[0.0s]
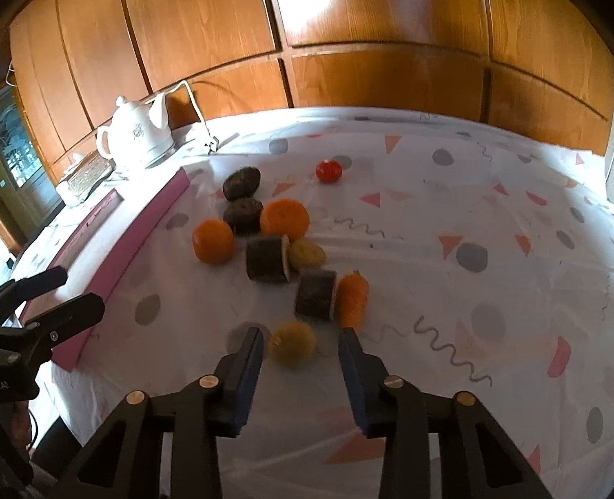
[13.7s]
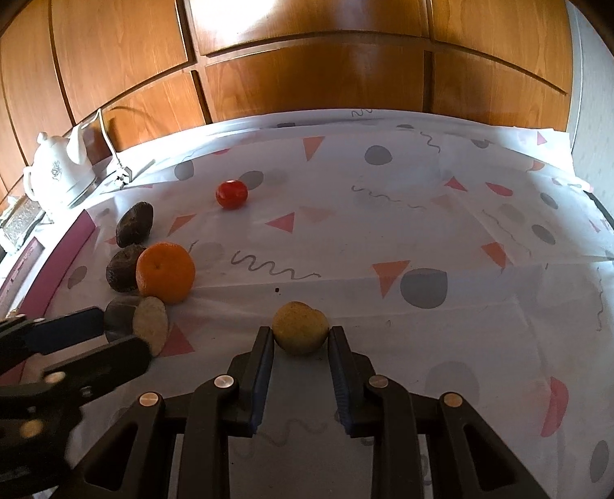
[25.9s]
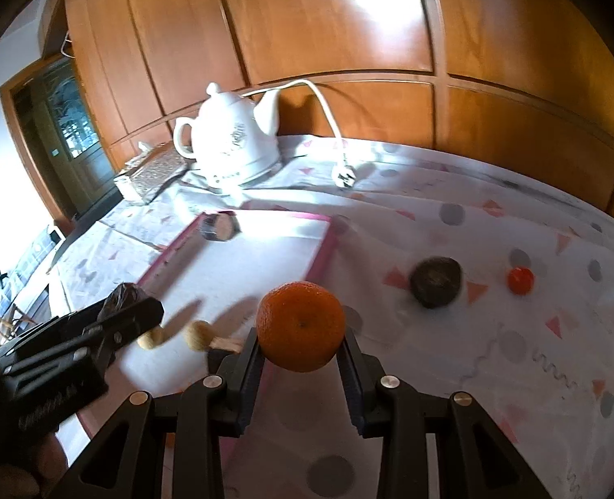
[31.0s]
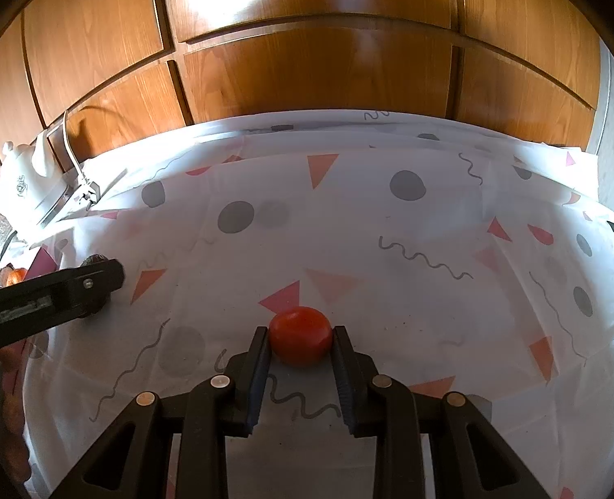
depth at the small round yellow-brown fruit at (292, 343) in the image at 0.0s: 0.13 m
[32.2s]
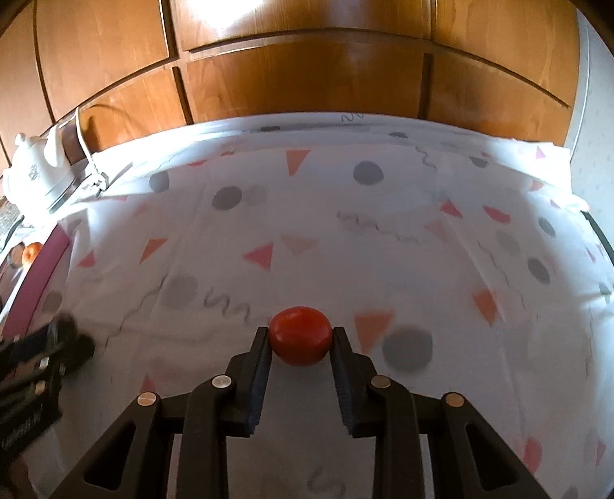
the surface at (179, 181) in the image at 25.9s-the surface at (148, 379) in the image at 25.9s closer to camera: The surface at (148, 379) in the image at 25.9s
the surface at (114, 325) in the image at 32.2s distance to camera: 0.14 m
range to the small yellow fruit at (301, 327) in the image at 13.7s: 0.11 m
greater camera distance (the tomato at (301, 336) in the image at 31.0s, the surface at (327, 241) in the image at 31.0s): The surface at (327, 241) in the image at 31.0s
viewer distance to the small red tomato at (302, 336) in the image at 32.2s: 0.10 m
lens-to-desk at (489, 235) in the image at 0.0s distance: 0.19 m
